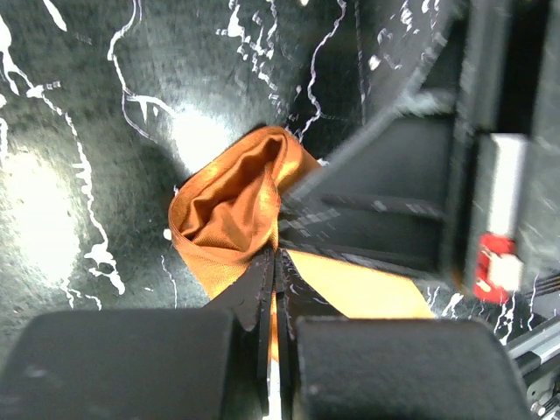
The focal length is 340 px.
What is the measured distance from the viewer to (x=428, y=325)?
3.3cm

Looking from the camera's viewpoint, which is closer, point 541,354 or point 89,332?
point 89,332

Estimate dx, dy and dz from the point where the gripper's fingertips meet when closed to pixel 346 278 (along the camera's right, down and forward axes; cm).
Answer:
(3.7, 1.6, 3.4)

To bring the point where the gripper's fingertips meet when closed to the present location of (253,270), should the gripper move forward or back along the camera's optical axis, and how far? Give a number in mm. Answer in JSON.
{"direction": "back", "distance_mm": 35}

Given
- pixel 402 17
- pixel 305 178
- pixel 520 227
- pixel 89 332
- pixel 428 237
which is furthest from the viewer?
pixel 402 17

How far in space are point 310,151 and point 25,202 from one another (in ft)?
0.42

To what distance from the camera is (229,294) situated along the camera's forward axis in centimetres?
9.2

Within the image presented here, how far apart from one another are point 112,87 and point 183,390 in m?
0.14

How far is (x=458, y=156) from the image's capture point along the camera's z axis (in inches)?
4.18

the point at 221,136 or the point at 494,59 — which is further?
the point at 221,136

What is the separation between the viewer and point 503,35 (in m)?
0.10

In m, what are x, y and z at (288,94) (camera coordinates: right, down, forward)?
(0.003, -0.057, 0.166)

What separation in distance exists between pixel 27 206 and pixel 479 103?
16.8 cm

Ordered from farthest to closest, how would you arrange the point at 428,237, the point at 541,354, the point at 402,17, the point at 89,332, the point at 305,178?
the point at 541,354
the point at 402,17
the point at 305,178
the point at 428,237
the point at 89,332

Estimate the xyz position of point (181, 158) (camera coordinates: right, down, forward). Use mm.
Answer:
(-45, -25, 154)

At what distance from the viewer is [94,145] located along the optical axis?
139mm

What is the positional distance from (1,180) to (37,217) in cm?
1.8

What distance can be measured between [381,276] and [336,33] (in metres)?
0.13

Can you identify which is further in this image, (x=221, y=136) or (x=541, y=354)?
(x=541, y=354)

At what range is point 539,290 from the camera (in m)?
0.31

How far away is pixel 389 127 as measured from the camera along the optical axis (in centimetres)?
12.2

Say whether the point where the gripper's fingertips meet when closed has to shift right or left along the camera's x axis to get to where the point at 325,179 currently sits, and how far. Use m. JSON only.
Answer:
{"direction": "right", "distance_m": 0.019}

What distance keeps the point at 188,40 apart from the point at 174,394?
0.15 meters

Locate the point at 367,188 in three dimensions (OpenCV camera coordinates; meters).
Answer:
(0.033, -0.009, 0.128)

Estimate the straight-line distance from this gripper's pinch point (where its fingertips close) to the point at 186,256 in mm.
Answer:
40

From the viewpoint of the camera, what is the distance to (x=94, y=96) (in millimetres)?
135

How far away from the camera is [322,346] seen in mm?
33
